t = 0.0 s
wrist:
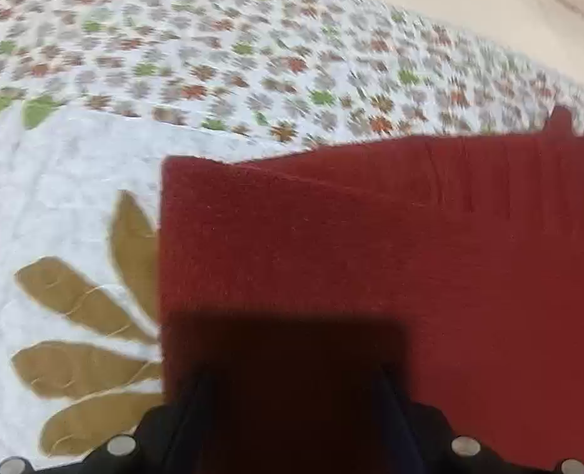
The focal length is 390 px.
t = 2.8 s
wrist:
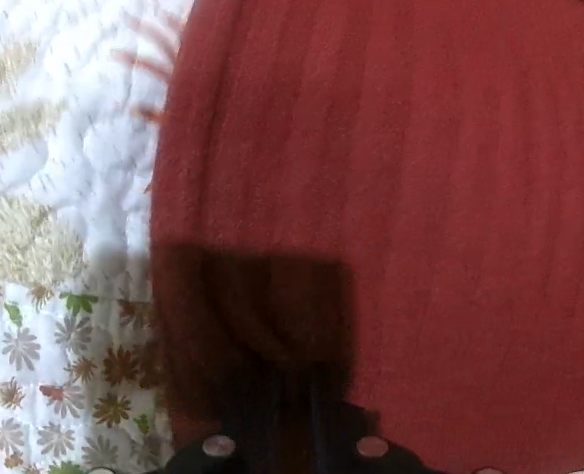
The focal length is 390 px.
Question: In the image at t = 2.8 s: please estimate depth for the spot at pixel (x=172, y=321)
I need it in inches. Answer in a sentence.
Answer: The picture puts the spot at pixel (x=172, y=321) at a depth of 4.4 inches.

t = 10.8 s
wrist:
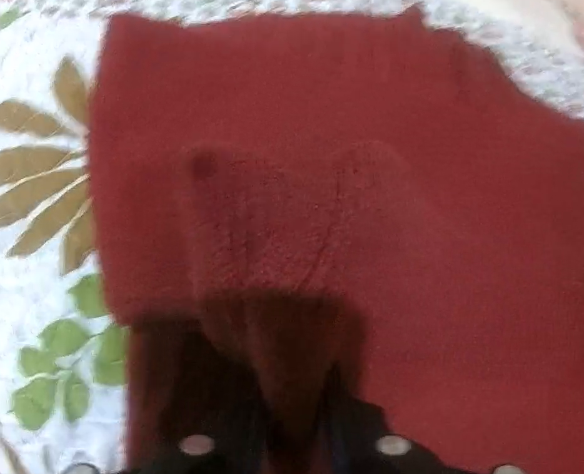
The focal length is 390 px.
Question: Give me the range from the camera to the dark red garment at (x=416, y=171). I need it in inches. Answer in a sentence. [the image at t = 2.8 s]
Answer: The z-distance from the camera to the dark red garment at (x=416, y=171) is 5.5 inches.

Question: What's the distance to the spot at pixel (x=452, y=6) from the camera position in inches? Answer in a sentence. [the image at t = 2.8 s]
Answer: The camera depth at the spot at pixel (x=452, y=6) is 6.2 inches.

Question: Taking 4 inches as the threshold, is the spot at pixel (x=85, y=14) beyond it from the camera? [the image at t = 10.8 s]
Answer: Yep.

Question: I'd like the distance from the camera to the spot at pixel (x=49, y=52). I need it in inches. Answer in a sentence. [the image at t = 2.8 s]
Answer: The spot at pixel (x=49, y=52) has a depth from the camera of 3.9 inches.

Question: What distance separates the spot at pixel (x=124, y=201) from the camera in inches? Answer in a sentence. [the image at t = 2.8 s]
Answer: The distance between the lens and the spot at pixel (x=124, y=201) is 4.4 inches.

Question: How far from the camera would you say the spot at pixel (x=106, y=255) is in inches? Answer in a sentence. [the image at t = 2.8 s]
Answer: The spot at pixel (x=106, y=255) is at a depth of 4.3 inches.

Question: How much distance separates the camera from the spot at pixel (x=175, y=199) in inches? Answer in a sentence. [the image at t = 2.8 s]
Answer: The camera depth at the spot at pixel (x=175, y=199) is 4.5 inches.

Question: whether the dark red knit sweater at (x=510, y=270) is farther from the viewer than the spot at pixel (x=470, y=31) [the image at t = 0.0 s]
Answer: Nope.

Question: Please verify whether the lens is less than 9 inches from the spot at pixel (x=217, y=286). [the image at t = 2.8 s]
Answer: Yep.

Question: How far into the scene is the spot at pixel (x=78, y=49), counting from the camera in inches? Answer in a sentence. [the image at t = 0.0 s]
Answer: The depth of the spot at pixel (x=78, y=49) is 7.2 inches.

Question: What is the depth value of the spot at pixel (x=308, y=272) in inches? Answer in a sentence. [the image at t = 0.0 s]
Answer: The camera's distance to the spot at pixel (x=308, y=272) comes out to 5.1 inches.

